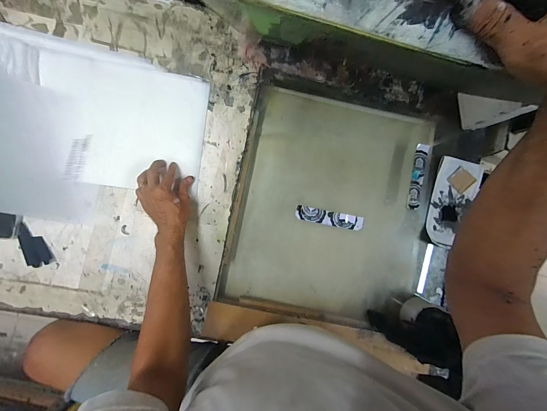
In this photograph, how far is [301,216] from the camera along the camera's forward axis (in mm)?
551

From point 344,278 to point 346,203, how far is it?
184mm

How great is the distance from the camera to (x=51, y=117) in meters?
0.475

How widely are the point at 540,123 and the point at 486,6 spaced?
0.109 meters

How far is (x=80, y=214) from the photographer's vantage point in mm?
501

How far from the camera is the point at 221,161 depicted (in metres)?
0.538

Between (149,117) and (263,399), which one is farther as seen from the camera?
(149,117)

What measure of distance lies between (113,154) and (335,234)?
1.721ft

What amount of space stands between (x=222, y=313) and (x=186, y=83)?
503 millimetres

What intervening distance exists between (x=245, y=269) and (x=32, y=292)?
0.427m

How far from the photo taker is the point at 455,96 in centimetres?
57.6

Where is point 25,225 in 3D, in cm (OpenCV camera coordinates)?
(-49.4, 3.9, 48.5)

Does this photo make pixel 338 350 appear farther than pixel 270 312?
No

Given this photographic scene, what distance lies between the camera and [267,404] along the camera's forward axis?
23.0 cm

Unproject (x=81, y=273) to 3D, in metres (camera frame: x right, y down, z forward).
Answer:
(-0.393, 0.140, 0.499)

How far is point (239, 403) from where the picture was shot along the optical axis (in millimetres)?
236

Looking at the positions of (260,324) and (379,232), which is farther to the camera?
(379,232)

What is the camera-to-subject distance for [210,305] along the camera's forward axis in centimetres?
52.3

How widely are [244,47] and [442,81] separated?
0.462 m

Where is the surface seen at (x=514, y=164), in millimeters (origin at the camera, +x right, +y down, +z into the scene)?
(227, -38, 229)

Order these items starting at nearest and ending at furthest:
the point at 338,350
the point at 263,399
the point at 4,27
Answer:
the point at 263,399 < the point at 338,350 < the point at 4,27

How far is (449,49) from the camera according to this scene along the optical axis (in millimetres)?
196

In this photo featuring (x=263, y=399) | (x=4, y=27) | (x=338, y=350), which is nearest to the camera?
(x=263, y=399)
